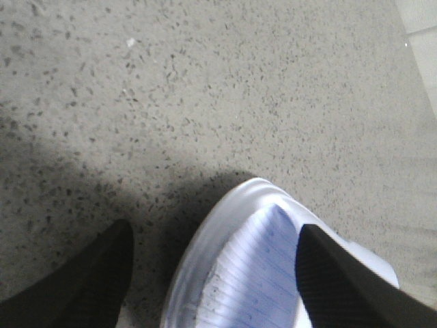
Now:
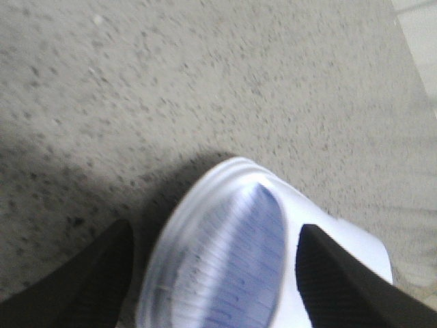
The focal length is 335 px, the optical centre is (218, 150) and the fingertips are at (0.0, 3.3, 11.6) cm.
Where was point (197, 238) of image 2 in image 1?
[218, 257]
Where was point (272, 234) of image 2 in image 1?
[285, 254]
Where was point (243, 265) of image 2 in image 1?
[257, 284]
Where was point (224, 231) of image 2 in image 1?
[242, 252]
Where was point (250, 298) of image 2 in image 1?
[261, 317]
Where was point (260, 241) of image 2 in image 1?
[274, 261]
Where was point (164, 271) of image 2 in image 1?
[190, 291]
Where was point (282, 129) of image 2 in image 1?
[296, 149]
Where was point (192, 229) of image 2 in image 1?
[214, 249]
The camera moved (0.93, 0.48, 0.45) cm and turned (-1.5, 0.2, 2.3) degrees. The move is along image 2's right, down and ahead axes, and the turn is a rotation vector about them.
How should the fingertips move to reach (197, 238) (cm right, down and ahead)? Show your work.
In image 1: (218, 257)
Lens distortion: small
With the camera's turn undone = (218, 257) rotated by (1.5, -0.2, -2.3) degrees = (221, 247)
Parallax in x = 221 - 197 = 24 px
Pixels from centre = 221 - 218 = 3 px
Depth = (focal length * move right - pixels from centre * move ahead) / parallax = (335 * 0.93 - 3 * 0.45) / 24 = (311.55 - 1.35) / 24 = 310.2 / 24 = 12.9 cm
Right of the camera = (x - centre x) * depth / focal length = (197 - 218) * 12.9 / 335 = -0.8 cm
Down from the camera = (y - centre y) * depth / focal length = (238 - 150) * 12.9 / 335 = 3.4 cm
From the fingertips = (right, down, depth) - fingertips = (-0.8, 3.4, 12.9) - (0.0, 3.3, 11.6) = (-0.8, 0.1, 1.3) cm
Between the fingers? maybe
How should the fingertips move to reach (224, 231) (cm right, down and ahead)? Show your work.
In image 1: (242, 252)
Lens distortion: small
With the camera's turn undone = (242, 252) rotated by (1.5, -0.2, -2.3) degrees = (245, 241)
Parallax in x = 245 - 224 = 21 px
Pixels from centre = 245 - 218 = 27 px
Depth = (focal length * move right - pixels from centre * move ahead) / parallax = (335 * 0.93 - 27 * 0.45) / 21 = (311.55 - 12.15) / 21 = 299.4 / 21 = 14.3 cm
Right of the camera = (x - centre x) * depth / focal length = (224 - 218) * 14.3 / 335 = 0.3 cm
Down from the camera = (y - centre y) * depth / focal length = (231 - 150) * 14.3 / 335 = 3.5 cm
From the fingertips = (right, down, depth) - fingertips = (0.3, 3.5, 14.3) - (0.0, 3.3, 11.6) = (0.3, 0.2, 2.7) cm
Between the fingers? no
